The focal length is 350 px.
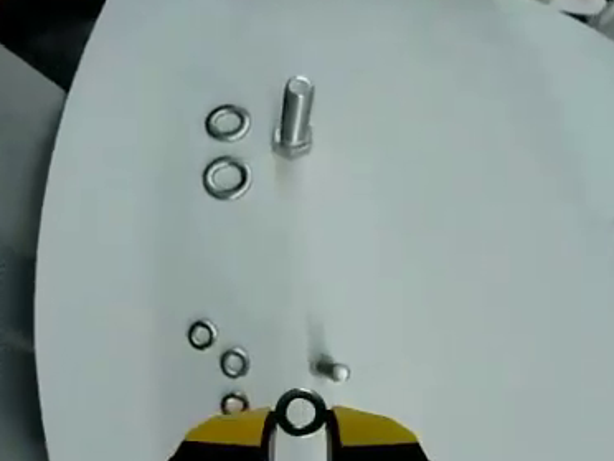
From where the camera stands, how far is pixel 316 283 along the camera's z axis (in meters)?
0.237

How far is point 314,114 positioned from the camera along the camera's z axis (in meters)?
0.283

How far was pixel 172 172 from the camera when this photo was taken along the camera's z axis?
0.252 metres

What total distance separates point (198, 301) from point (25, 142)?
0.738 ft

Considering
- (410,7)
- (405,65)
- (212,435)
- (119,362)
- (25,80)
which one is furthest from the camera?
(410,7)

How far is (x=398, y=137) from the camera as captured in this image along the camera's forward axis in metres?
0.286

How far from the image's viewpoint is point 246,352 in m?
0.216

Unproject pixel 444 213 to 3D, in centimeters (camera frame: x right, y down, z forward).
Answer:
(11.1, -1.4, 26.7)

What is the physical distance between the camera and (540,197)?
0.950 ft

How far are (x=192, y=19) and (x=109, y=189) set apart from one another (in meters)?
0.214

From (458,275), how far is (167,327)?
21.7 centimetres

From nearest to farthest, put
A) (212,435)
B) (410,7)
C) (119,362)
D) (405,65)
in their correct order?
(212,435)
(119,362)
(405,65)
(410,7)

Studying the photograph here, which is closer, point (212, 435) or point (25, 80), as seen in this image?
point (212, 435)

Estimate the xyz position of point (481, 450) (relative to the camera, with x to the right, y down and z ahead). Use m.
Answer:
(0.140, 0.168, 0.208)

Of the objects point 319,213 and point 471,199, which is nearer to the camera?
point 319,213

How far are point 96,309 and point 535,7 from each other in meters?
0.798

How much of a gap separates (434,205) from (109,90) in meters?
0.310

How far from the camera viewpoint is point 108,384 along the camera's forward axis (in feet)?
0.642

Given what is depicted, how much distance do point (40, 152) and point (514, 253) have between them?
437 millimetres

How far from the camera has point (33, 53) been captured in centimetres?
53.0

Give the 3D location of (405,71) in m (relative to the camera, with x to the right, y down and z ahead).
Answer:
(0.100, -0.160, 0.316)

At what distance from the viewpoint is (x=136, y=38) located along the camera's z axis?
0.300 meters
